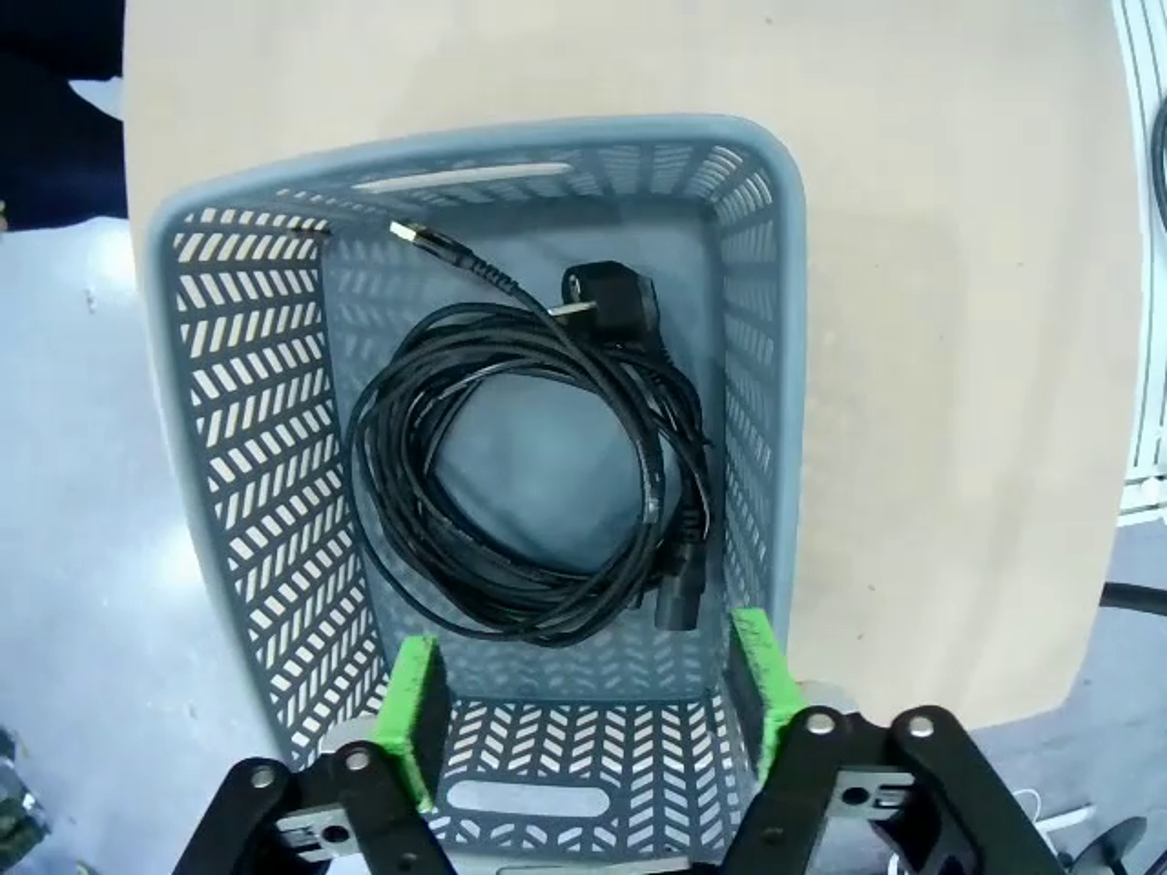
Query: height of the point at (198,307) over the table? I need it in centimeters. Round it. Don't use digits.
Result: ten centimetres
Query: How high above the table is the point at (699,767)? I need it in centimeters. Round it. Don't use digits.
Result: six centimetres
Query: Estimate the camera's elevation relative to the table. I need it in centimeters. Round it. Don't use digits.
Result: thirty-two centimetres
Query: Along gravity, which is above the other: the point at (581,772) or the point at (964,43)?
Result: the point at (581,772)
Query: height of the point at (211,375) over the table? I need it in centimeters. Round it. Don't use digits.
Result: ten centimetres
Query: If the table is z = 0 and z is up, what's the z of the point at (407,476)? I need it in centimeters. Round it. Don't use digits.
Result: two centimetres
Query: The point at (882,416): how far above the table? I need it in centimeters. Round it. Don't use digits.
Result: zero centimetres
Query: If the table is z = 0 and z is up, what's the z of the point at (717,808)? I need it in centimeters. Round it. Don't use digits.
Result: nine centimetres
